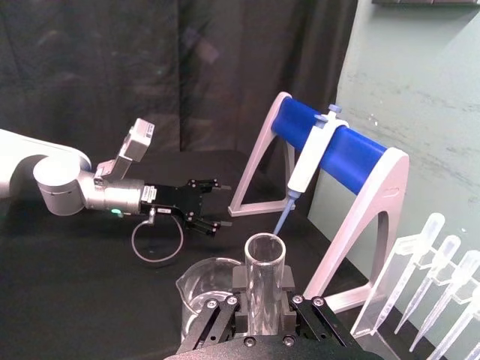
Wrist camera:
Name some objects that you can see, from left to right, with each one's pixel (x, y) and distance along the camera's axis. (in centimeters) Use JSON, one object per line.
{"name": "glass beaker", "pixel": [208, 278], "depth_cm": 37.5}
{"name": "plastic transfer pipette", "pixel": [320, 135], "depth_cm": 41.9}
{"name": "plastic transfer pipette", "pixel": [432, 227], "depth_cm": 31.4}
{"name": "plastic transfer pipette", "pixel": [436, 314], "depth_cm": 32.1}
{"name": "plastic transfer pipette", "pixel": [443, 255], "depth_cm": 30.6}

